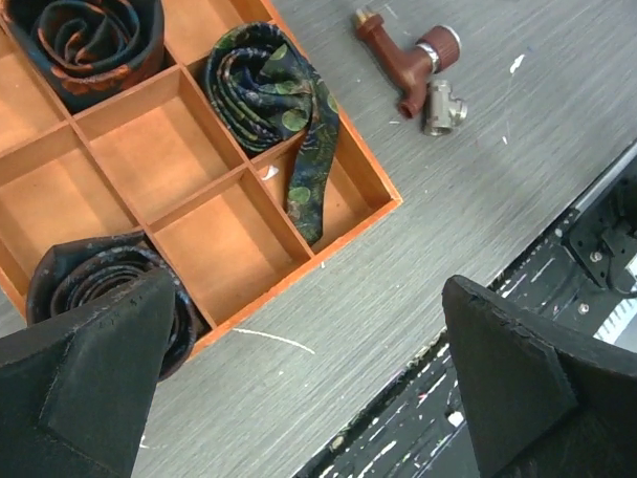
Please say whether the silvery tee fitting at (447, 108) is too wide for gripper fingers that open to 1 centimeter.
yes
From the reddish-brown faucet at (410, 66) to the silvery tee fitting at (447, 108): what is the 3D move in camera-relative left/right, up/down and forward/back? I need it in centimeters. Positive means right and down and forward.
+3.6, +3.6, +0.7
